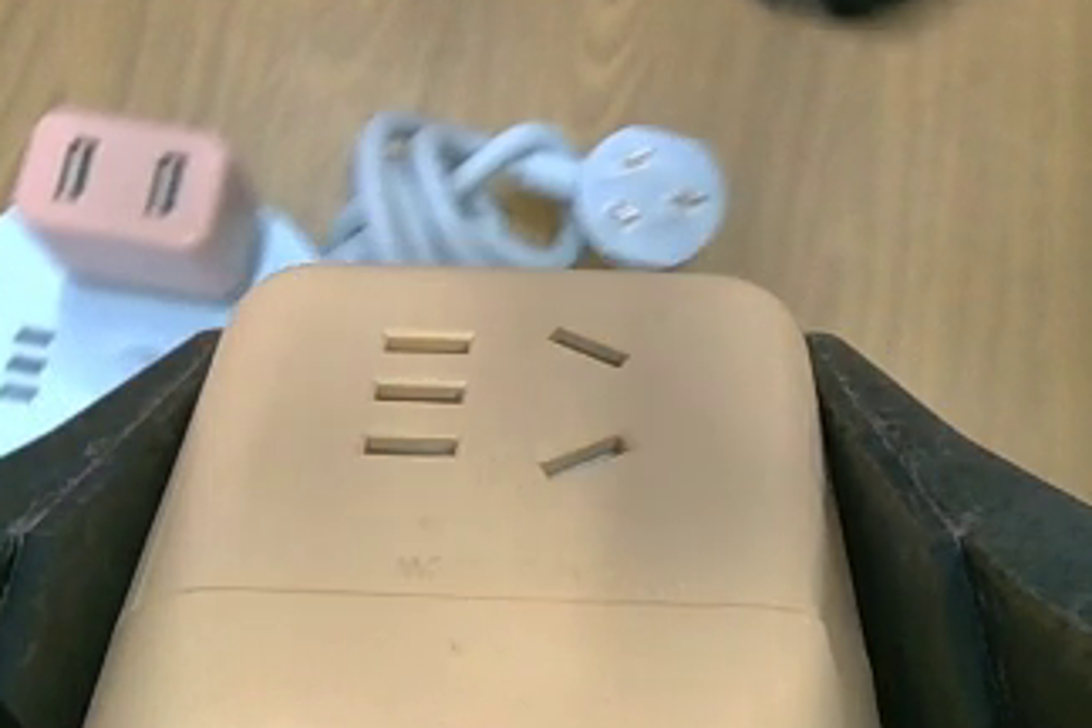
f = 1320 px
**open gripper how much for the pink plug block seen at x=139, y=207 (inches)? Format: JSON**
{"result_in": 1.9}

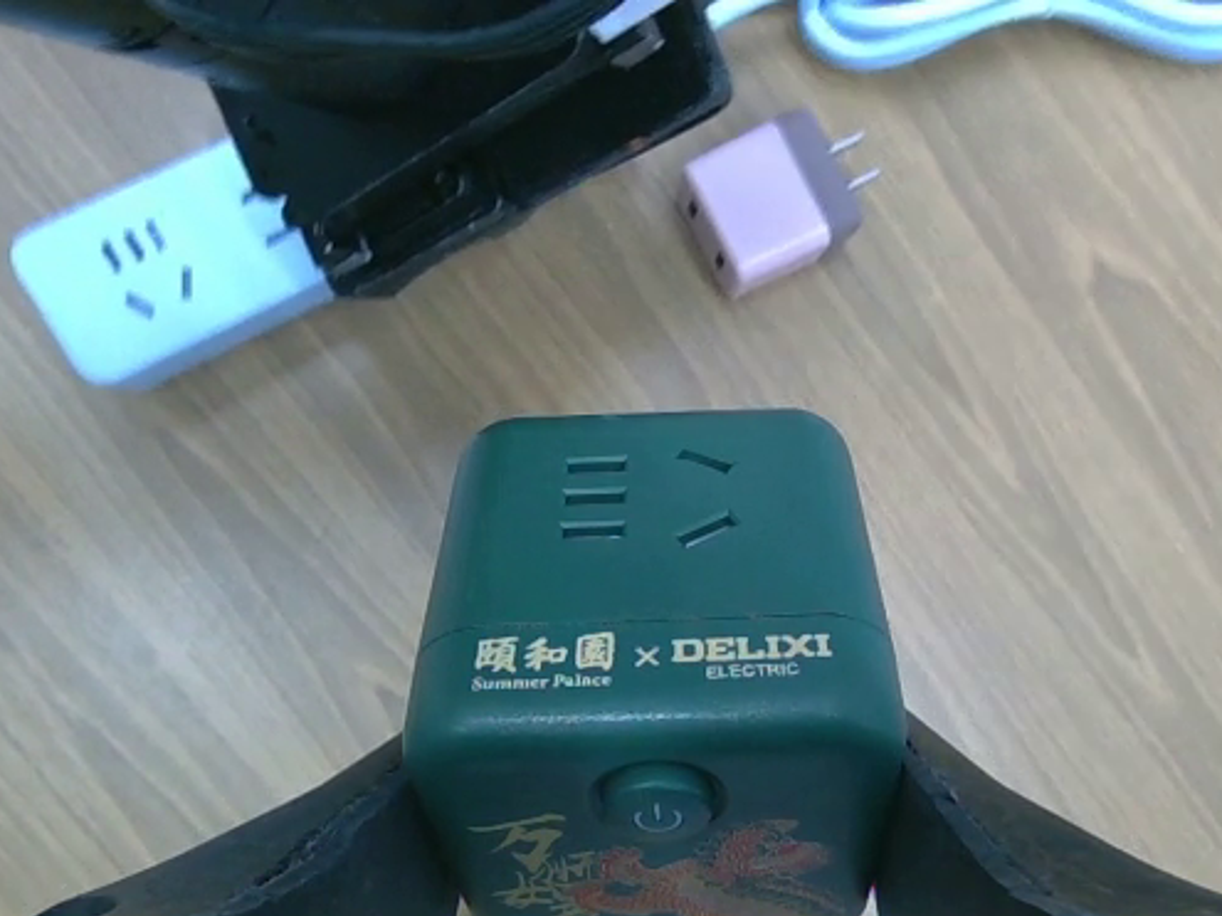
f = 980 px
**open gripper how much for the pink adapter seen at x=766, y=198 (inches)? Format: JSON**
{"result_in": 1.9}

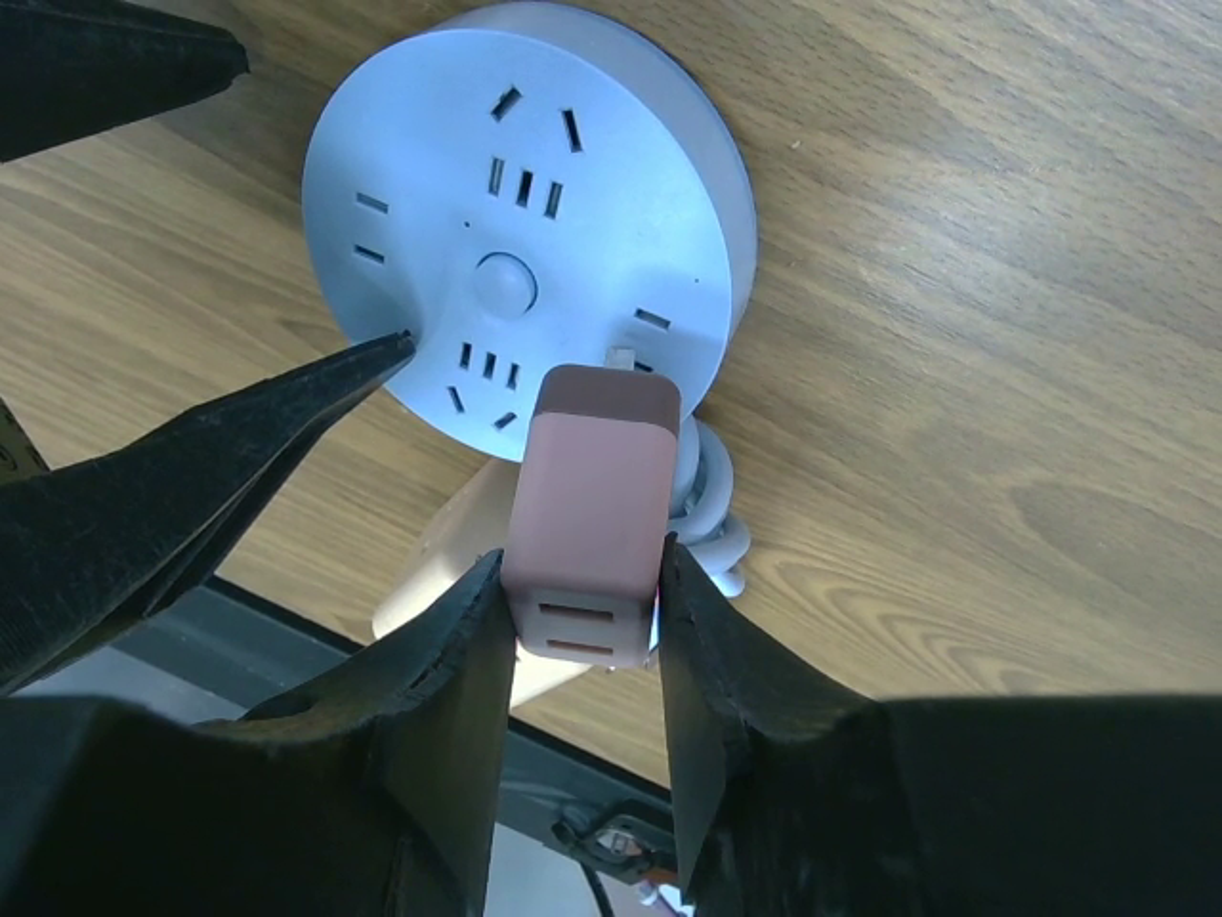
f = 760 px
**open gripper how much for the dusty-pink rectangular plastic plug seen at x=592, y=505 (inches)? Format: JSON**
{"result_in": 1.0}

